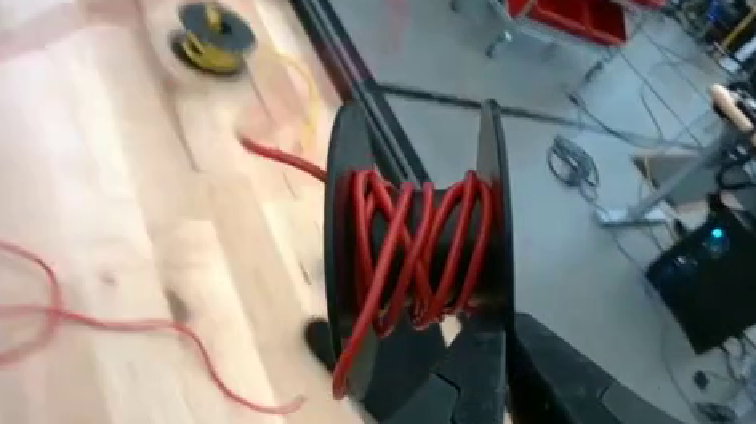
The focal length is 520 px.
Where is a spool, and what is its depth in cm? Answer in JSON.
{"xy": [215, 40], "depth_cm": 46.3}
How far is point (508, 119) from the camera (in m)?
2.617
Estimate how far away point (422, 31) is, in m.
2.674
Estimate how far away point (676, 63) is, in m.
4.956
